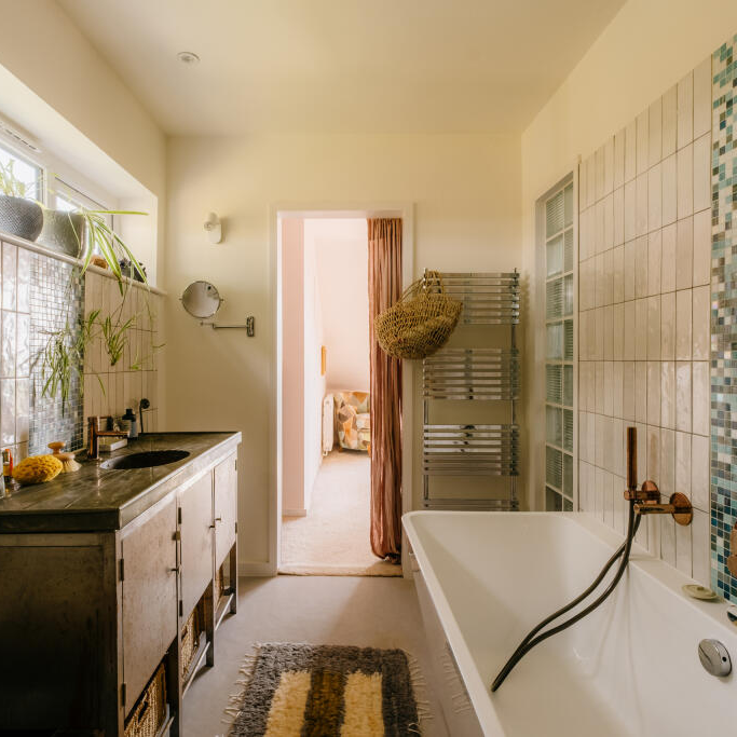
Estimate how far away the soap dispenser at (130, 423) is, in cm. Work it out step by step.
Endpoints: (127, 408), (132, 439)
Actual size ~ 13.6 cm
Size in the image = sqrt((132 - 127)**2 + (439 - 408)**2) = 31 px
Focal length ~ 460 px
Depth = focal length * actual size / size in the image = 460 * 13.6 / 31 = 201.8 cm
